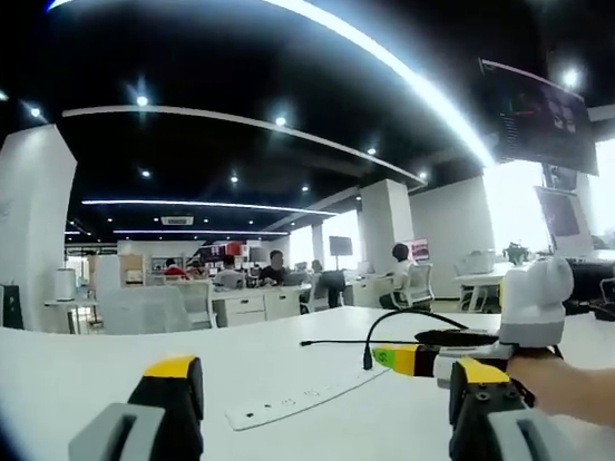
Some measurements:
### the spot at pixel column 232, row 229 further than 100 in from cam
yes

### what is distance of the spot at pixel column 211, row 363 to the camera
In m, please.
0.434

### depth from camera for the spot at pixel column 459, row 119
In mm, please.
2174

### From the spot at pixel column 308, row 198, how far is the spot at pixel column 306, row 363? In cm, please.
539.0

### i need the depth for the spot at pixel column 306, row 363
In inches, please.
17.2

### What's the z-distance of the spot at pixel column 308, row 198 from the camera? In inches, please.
225.3

